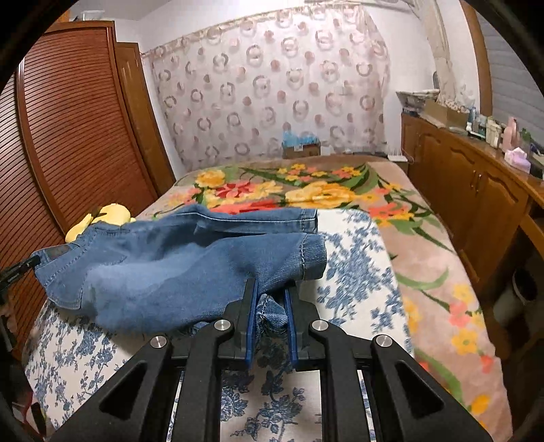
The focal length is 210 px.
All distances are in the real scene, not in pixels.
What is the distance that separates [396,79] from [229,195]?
1.797 m

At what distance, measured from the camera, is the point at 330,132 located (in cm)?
172.4

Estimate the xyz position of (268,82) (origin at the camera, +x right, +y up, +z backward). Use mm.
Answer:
(-10, 1327, -1531)

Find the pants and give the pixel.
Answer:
(170, 269)

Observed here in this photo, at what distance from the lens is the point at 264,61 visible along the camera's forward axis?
140.4 centimetres

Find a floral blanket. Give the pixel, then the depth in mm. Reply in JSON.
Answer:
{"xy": [425, 238], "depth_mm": 575}

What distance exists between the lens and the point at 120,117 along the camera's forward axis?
0.909 m

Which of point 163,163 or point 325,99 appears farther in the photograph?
point 163,163

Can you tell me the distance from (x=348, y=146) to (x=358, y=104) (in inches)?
16.20

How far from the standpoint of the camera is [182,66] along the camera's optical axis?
1.450 m

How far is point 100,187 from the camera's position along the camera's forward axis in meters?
0.843

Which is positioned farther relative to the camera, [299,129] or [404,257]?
[299,129]

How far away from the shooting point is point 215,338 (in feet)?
0.228

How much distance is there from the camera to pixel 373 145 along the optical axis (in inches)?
65.27

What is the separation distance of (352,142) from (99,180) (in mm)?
1948

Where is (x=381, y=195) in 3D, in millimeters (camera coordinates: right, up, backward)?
(493, 167, -836)

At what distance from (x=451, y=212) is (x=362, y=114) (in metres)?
1.110

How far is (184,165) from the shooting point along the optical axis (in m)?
2.187

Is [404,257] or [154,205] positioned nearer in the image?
[404,257]
